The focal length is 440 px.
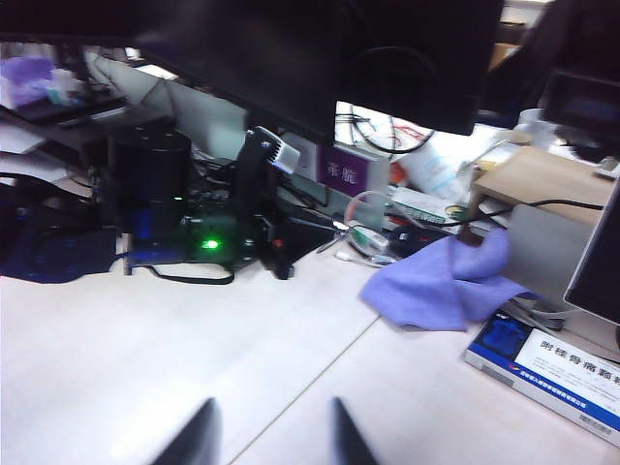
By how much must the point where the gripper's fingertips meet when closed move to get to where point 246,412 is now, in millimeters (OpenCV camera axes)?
(-71, 173, 417)

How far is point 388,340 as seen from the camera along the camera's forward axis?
0.603 metres

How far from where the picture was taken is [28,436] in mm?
483

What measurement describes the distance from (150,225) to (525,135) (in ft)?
2.702

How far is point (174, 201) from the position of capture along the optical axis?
36.1cm

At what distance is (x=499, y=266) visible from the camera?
23.91 inches

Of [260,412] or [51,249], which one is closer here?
[51,249]

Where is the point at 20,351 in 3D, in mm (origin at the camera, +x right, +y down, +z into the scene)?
(-388, 158, 581)

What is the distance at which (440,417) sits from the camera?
1.675 ft

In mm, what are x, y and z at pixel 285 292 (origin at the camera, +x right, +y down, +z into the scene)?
(-47, 94, 680)

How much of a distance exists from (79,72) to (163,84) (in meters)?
0.163

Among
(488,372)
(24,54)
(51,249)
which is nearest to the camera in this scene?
(51,249)

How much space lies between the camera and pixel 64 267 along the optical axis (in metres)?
0.336

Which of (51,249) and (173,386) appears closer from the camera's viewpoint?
(51,249)

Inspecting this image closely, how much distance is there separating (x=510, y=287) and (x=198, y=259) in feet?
1.382

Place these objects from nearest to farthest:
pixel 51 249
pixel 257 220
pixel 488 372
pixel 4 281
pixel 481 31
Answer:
1. pixel 51 249
2. pixel 257 220
3. pixel 488 372
4. pixel 481 31
5. pixel 4 281

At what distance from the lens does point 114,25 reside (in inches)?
33.85

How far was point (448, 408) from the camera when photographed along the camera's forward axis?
519mm

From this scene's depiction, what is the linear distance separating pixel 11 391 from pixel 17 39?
24.16 inches

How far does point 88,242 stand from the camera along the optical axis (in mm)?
338

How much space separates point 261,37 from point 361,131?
1.054 feet

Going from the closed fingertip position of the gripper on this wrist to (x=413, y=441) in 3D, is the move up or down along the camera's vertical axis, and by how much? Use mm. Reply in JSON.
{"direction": "down", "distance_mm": 193}

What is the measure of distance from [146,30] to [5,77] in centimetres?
28.9

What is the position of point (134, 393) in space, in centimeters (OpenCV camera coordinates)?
(-21.7, 19.5, 53.0)

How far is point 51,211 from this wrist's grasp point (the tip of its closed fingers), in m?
0.303

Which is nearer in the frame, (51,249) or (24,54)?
(51,249)

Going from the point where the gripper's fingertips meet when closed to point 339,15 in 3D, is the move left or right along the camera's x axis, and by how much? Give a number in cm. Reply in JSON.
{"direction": "right", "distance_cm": 3.5}
